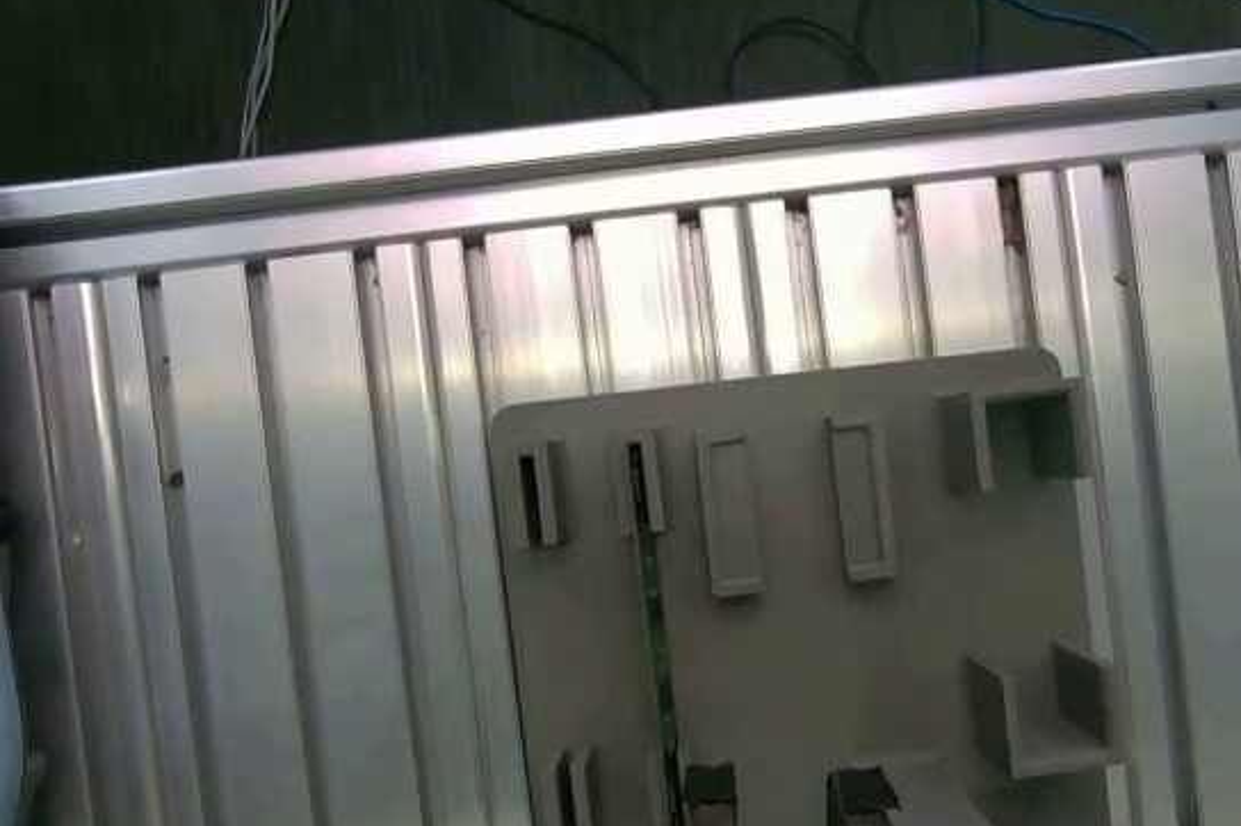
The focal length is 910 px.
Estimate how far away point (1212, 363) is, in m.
0.335
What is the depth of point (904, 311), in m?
0.332
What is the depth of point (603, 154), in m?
0.327
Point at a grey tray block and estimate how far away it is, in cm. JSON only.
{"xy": [833, 585], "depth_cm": 32.2}
